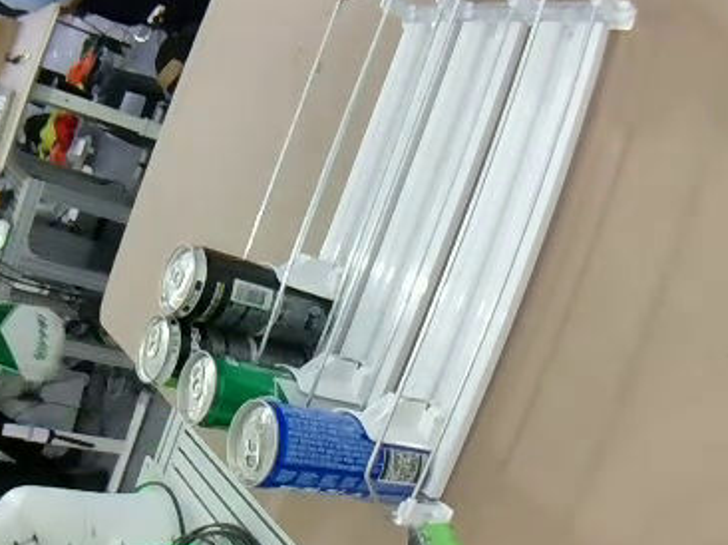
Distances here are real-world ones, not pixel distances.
Q1. Give an estimate of the distance between the spot at pixel (603, 370) and the spot at pixel (414, 339).
A1. 158 millimetres.

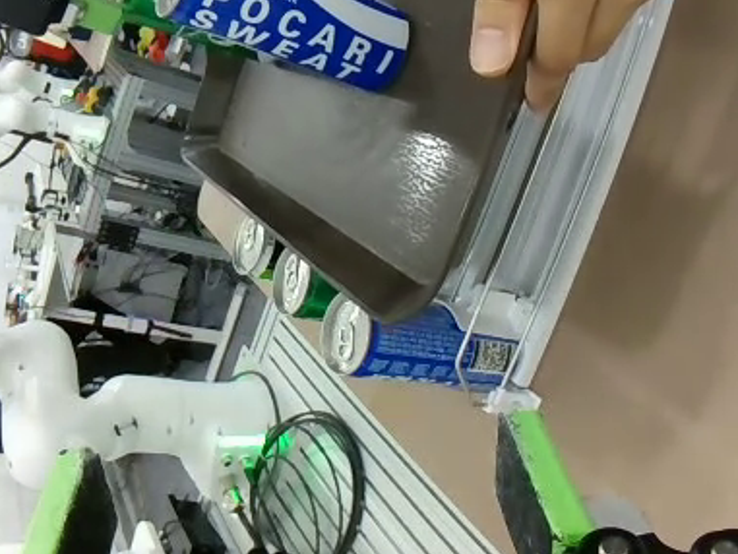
Q2. Give an estimate of the distance between the spot at pixel (448, 142) and the spot at pixel (463, 109).
A2. 18 millimetres.

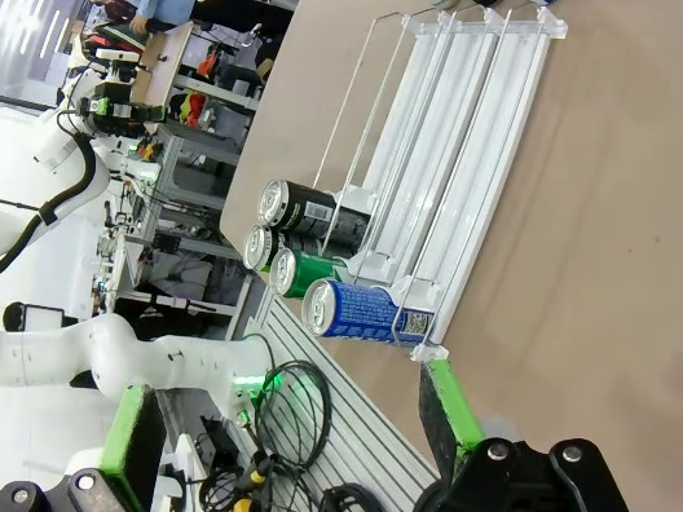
Q3. Give an estimate of the distance between the spot at pixel (498, 158) and the spot at pixel (132, 260).
A3. 2756 millimetres.

